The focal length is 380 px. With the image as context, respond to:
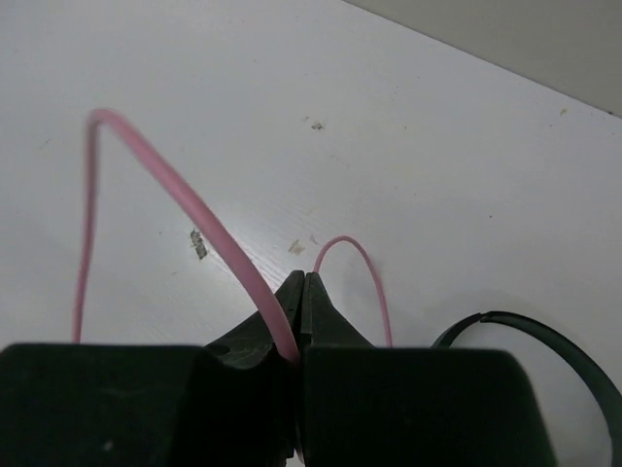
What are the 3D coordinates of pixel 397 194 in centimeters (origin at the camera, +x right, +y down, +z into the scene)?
(7.3, -3.4, 35.6)

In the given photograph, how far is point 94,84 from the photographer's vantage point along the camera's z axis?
45.0 cm

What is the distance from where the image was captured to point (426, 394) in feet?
0.10

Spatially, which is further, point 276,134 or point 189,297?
point 276,134

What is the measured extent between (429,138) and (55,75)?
0.45 meters

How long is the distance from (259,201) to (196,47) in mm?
213

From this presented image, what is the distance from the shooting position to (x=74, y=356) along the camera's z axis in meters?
0.03

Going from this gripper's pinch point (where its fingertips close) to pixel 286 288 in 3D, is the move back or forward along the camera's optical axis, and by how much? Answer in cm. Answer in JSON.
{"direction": "back", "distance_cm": 2.8}

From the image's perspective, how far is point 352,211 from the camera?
359 mm

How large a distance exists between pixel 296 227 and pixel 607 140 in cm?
29.2

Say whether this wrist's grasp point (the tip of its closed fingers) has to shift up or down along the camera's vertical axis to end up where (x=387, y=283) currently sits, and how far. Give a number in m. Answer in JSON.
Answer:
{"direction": "down", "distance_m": 0.027}

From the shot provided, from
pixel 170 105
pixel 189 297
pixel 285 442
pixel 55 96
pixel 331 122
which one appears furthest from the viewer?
pixel 55 96

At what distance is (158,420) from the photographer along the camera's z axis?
0.03m

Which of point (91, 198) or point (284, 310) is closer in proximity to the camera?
point (284, 310)

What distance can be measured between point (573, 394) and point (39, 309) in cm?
49.1

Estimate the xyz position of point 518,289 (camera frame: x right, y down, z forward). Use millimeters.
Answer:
(167, 49, 318)

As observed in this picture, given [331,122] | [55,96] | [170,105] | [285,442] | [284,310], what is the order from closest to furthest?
[285,442], [284,310], [331,122], [170,105], [55,96]

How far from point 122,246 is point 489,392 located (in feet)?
1.36

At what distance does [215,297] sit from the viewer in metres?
0.36

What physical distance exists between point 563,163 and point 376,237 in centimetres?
18.0

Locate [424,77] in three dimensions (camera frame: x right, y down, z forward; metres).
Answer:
(0.106, -0.155, 0.384)

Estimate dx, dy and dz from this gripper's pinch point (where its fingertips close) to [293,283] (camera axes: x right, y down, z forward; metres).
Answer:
(-0.003, -0.001, -0.021)

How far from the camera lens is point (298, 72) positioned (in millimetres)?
409

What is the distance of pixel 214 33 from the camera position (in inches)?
17.40

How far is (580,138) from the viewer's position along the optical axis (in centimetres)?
34.3

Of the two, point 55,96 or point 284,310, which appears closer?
point 284,310

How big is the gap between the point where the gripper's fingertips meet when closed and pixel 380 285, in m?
0.20
